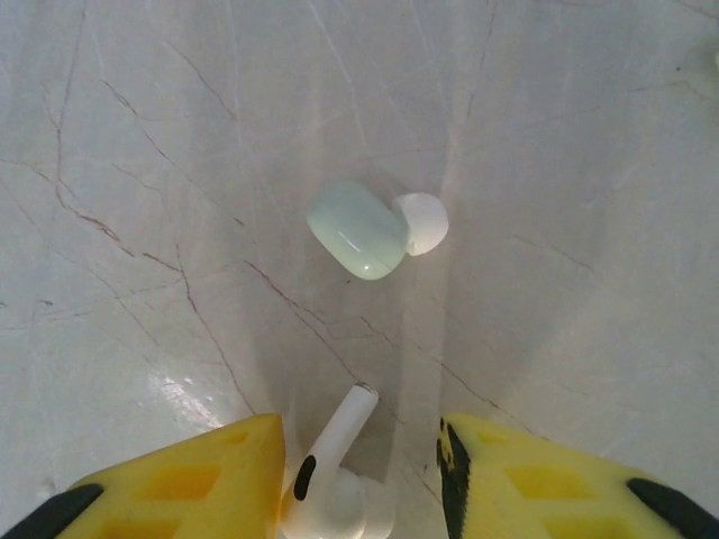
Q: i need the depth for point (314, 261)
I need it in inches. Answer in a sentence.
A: The camera is 3.8 inches from point (314, 261).
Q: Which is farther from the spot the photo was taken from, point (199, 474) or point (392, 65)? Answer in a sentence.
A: That would be point (392, 65).
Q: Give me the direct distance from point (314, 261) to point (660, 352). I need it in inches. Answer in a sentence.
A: It comes to 2.9 inches.
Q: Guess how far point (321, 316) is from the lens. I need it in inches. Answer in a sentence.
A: It's about 3.8 inches away.
